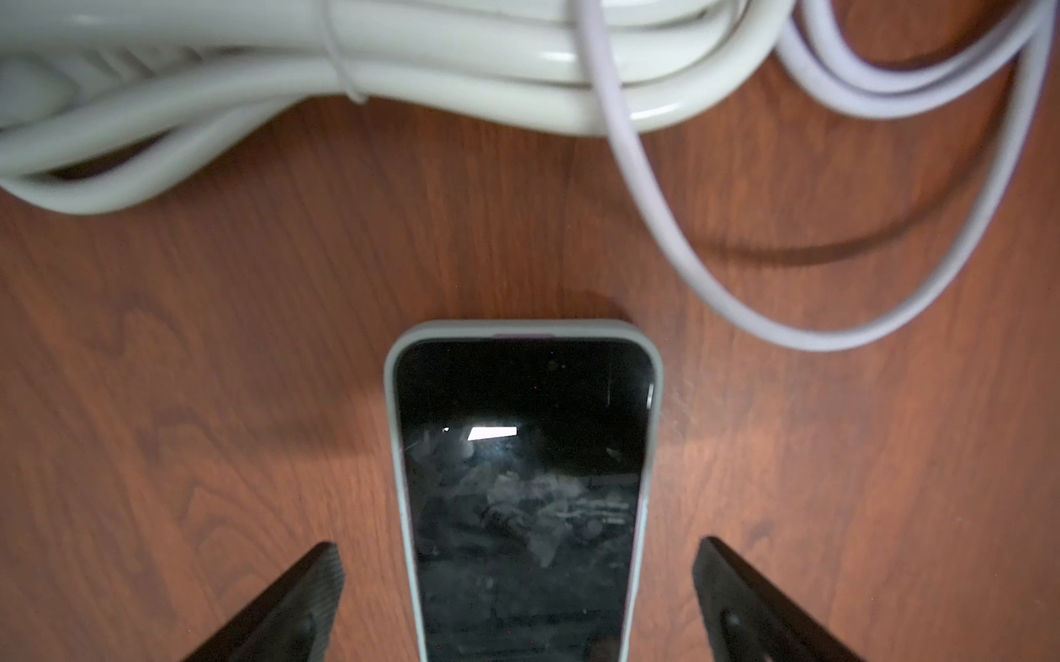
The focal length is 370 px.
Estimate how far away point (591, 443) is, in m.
0.11
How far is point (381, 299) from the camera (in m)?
0.10
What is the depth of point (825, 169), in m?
0.10
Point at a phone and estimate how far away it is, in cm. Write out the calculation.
Location: (524, 405)
Endpoints: (397, 491), (648, 491)
Size in pixels = 648 - 397 = 251 px
True size ≈ 7.5 cm
Distance from the camera = focal length * true size / size in pixels = 370 * 7.5 / 251 = 11.1 cm
